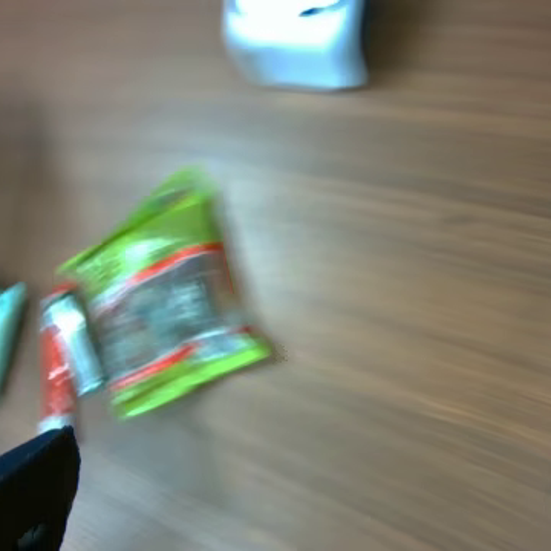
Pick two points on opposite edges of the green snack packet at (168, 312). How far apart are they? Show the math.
Real size ≈ 15.3 cm
Edge pixels: (131, 215), (197, 385)
Size in pixels = √((197 − 131)² + (385 − 215)²) = 182 px
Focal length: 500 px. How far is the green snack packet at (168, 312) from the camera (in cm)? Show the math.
Distance from the camera = focal length × real size / size in pixels = 500 × 15.3 / 182 = 42.0 cm
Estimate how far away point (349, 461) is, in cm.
36.1
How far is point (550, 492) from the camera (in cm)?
31.3
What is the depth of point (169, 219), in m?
0.407
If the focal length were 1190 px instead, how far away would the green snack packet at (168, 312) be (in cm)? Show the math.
Distance from the camera = focal length × real size / size in pixels = 1190 × 15.3 / 182 = 100.0 cm
